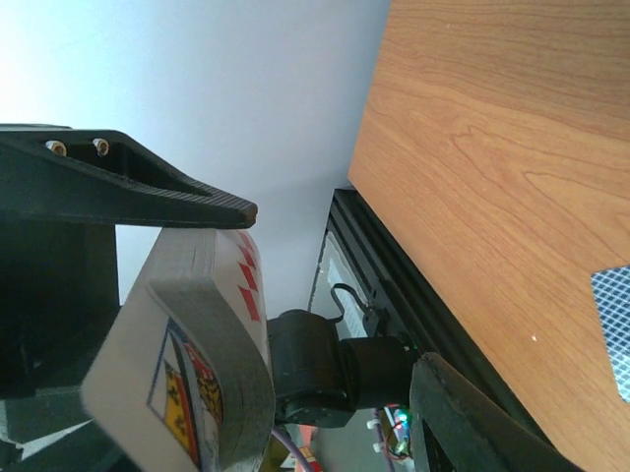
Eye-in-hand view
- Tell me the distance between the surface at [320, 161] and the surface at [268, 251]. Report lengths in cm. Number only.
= 17.1
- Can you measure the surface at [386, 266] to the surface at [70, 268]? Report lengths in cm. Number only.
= 32.8
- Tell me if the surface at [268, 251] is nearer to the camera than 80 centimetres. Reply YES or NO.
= YES.
